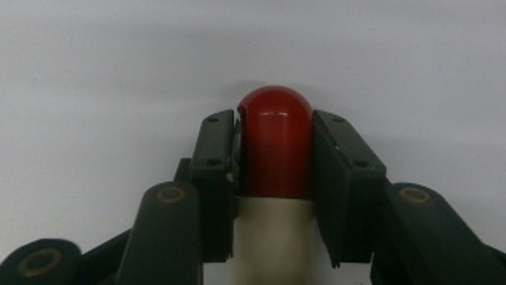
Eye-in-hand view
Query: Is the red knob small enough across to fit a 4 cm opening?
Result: Yep.
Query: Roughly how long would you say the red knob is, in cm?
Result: 2.9 cm.
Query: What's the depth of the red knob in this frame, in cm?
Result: 8.9 cm.
